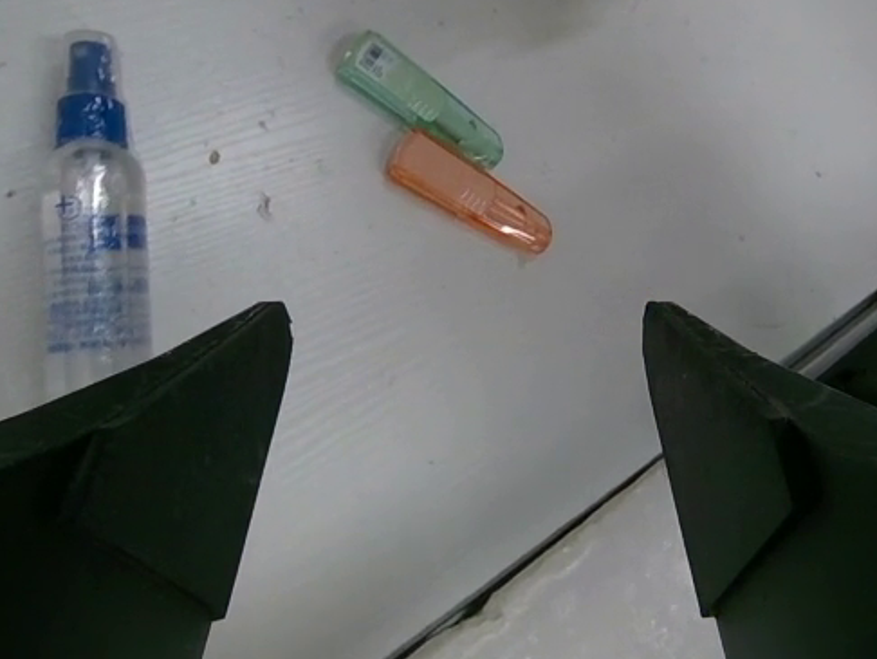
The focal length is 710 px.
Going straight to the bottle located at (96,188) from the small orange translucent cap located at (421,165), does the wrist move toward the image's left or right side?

Left.

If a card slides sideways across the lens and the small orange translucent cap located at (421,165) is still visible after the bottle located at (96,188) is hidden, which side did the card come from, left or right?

Left.

